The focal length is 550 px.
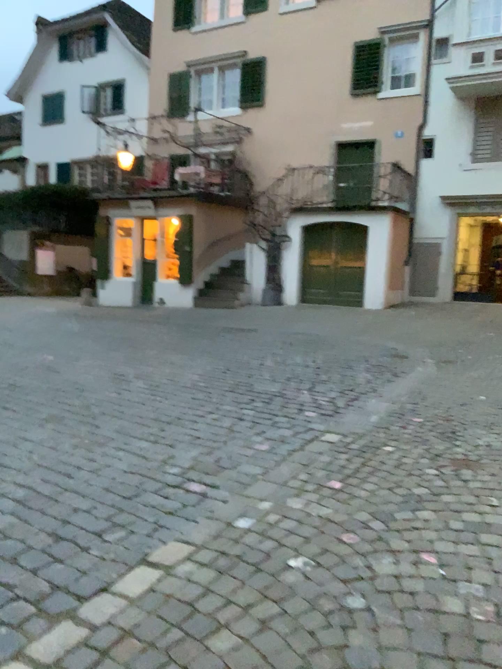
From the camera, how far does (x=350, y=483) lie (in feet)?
10.00

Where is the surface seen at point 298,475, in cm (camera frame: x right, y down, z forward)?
(27, 85, 317)

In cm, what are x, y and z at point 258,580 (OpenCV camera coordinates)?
(3, 97, 214)

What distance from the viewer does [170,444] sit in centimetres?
372

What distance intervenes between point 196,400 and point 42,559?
2549 millimetres

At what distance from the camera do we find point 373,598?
201 centimetres

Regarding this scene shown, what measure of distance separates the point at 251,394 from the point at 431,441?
5.75 feet

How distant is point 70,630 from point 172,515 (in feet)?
2.77

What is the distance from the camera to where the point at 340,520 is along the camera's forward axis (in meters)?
2.62

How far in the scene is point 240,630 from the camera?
1870mm

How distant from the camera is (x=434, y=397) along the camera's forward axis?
4.94 meters

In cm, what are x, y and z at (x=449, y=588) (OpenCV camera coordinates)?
(74, 97, 206)

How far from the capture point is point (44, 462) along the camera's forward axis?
3.33 metres

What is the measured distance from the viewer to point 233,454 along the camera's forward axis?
3.53 metres

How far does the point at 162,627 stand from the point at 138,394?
122 inches

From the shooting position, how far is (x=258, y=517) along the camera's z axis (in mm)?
2656

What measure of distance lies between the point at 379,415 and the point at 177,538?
2.36 metres
